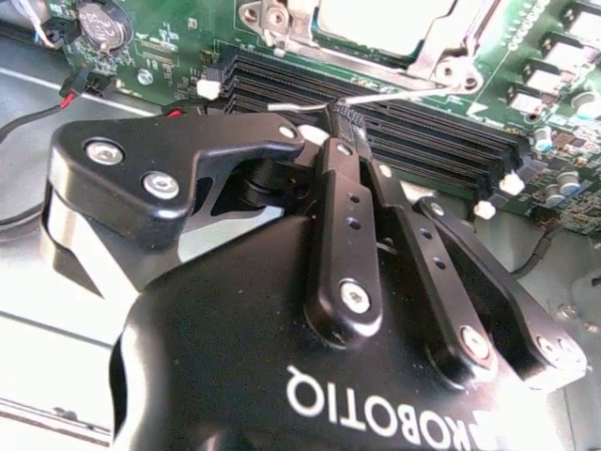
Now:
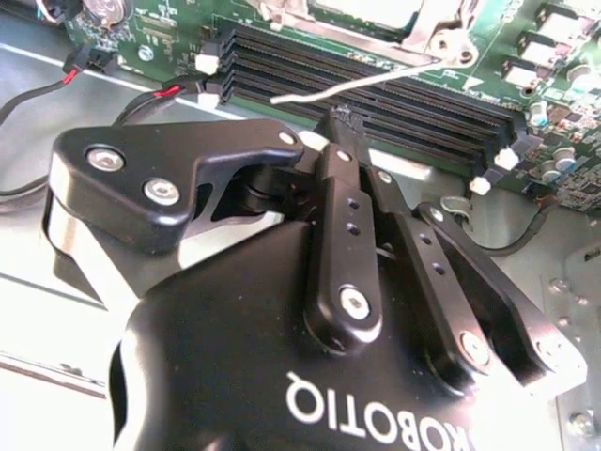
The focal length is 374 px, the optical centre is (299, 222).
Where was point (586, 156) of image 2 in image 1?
[589, 180]
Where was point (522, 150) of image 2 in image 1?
[527, 175]
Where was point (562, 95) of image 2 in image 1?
[566, 121]
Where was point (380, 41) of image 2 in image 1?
[385, 67]
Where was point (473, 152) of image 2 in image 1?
[477, 176]
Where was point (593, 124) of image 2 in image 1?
[597, 149]
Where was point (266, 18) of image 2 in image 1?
[269, 44]
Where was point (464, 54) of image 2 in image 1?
[469, 80]
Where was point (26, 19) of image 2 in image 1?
[24, 43]
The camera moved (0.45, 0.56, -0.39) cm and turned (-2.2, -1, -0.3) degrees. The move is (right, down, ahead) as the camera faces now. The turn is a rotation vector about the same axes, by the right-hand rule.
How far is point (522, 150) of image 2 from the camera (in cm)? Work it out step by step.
Match in image 1: (527, 175)
Lens distortion: small
Corrected for the turn = (527, 175) rotated by (2.2, 1, 0.3) degrees = (538, 161)
Parallax in x = 538 − 522 = 16 px
Pixels from centre = 538 − 299 = 239 px
Depth = (focal length × move right − pixels from centre × move ahead) ÷ parallax = (374 × 0.45 − 239 × (-0.39)) ÷ 16 = (168.3 − (-93.21)) ÷ 16 = 261.51 ÷ 16 = 16.3 cm
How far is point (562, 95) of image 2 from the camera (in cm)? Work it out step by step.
Match in image 1: (566, 121)
Lens distortion: small
Corrected for the turn = (566, 121) rotated by (2.2, 1, 0.3) degrees = (580, 105)
Parallax in x = 580 − 562 = 18 px
Pixels from centre = 580 − 299 = 281 px
Depth = (focal length × move right − pixels from centre × move ahead) ÷ parallax = (374 × 0.45 − 281 × (-0.39)) ÷ 18 = (168.3 − (-109.59)) ÷ 18 = 277.89 ÷ 18 = 15.4 cm
